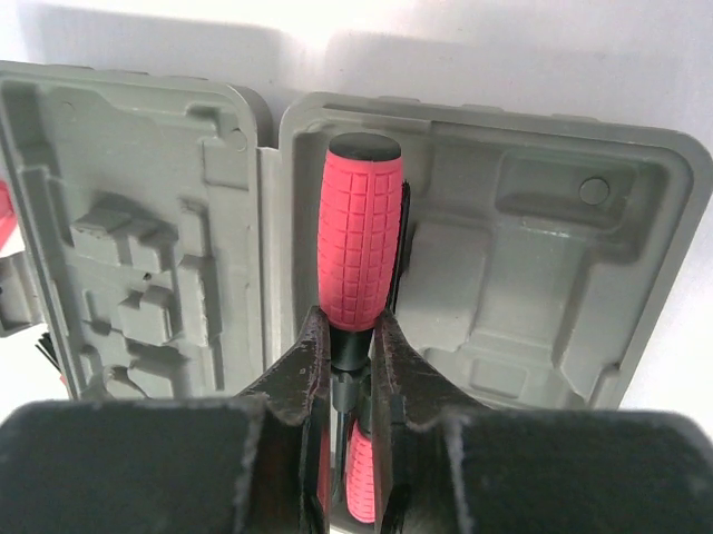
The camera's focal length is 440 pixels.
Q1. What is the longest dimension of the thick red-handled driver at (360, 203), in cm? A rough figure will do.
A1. 6 centimeters

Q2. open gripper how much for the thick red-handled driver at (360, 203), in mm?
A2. 22 millimeters

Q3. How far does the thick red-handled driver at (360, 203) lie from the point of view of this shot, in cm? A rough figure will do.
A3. 11 centimeters

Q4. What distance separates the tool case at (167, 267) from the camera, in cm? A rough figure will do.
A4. 19 centimeters

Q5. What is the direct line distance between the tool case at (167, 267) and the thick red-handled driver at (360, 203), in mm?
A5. 121 millimeters

